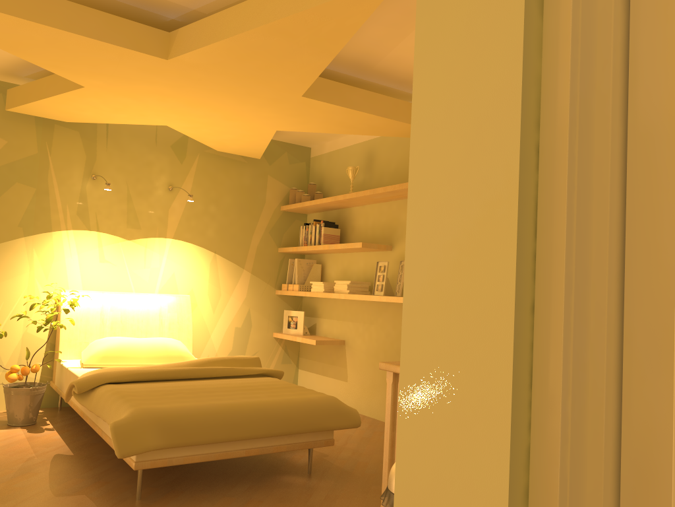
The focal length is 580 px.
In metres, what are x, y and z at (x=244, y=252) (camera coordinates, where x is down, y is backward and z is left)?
(-0.01, -5.37, 0.86)

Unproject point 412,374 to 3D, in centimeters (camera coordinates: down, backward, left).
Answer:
(29, -140, -18)

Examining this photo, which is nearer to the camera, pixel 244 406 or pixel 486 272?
pixel 486 272

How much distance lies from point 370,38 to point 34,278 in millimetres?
3035

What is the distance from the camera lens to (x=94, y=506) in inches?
100

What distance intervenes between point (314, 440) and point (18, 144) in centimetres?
316

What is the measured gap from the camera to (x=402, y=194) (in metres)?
4.35

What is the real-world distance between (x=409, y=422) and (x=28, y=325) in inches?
152

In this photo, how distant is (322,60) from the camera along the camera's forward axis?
9.76ft

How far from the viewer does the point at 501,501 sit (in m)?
1.16

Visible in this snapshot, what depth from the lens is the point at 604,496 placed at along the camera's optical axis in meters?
1.14

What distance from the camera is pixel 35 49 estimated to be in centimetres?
303

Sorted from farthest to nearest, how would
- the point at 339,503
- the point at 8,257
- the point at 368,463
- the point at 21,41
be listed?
the point at 8,257, the point at 368,463, the point at 21,41, the point at 339,503

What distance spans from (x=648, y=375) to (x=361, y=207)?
3.97 m

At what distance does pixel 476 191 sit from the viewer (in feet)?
4.20

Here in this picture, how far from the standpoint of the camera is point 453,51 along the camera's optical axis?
1375 mm

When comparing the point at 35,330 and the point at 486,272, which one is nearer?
the point at 486,272

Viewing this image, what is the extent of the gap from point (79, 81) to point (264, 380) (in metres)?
2.11

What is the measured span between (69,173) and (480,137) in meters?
4.06

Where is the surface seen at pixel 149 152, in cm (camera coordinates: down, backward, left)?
(-84, -490, 157)

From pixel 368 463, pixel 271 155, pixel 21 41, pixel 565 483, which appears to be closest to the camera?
pixel 565 483

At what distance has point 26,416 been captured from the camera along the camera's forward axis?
384 cm

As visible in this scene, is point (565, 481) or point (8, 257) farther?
point (8, 257)
